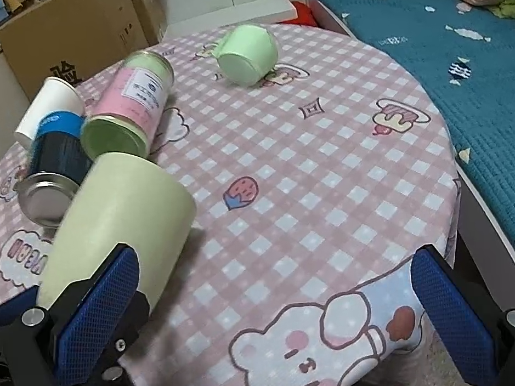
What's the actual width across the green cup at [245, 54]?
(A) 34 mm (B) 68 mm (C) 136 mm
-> B
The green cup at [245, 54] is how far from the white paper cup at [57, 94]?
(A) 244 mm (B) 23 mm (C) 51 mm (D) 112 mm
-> A
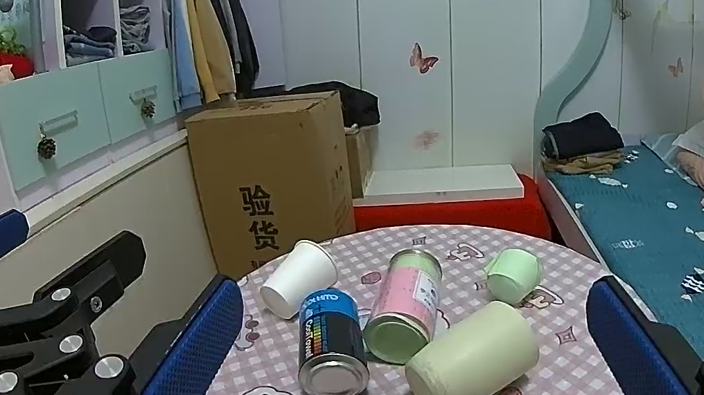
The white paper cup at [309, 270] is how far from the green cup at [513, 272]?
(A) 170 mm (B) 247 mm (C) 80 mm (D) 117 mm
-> B
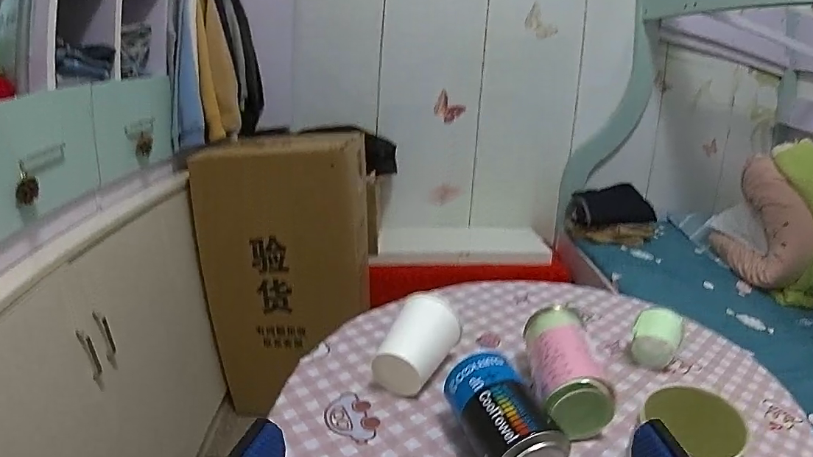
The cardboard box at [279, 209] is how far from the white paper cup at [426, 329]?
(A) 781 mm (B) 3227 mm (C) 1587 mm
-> A
